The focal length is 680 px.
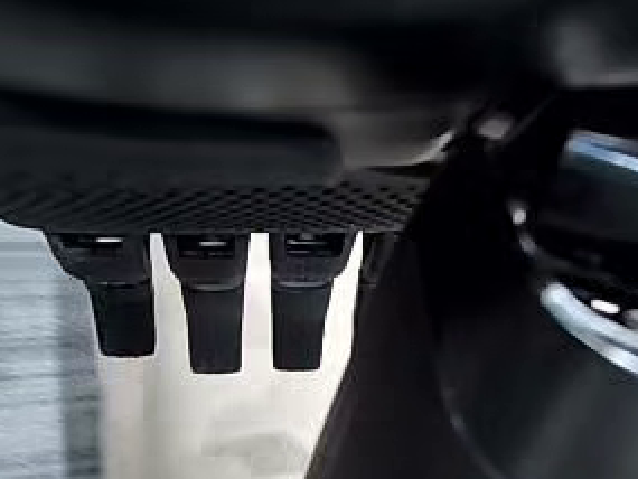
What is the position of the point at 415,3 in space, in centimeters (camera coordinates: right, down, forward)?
(0.7, -1.7, 5.1)

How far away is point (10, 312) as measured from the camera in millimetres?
621

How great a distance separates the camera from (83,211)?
86 mm

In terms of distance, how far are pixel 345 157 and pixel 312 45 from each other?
19mm

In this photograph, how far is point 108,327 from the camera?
0.512 feet

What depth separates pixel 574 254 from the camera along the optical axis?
0.222 feet

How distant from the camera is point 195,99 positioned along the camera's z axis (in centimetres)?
5.8

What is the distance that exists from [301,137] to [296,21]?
15mm

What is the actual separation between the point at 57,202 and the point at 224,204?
0.067ft

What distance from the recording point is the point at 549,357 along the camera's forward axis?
0.193 feet

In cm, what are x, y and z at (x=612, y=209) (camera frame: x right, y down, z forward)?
(2.7, -0.3, 6.6)

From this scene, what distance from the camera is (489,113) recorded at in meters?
0.07

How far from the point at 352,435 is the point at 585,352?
1.15 inches

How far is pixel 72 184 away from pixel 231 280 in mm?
71

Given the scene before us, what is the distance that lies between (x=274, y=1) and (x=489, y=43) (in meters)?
0.02

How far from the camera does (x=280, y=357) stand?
6.75 inches

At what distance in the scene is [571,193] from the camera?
6.6 centimetres

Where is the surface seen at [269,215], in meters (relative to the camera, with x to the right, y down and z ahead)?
(-0.007, -0.003, 0.092)
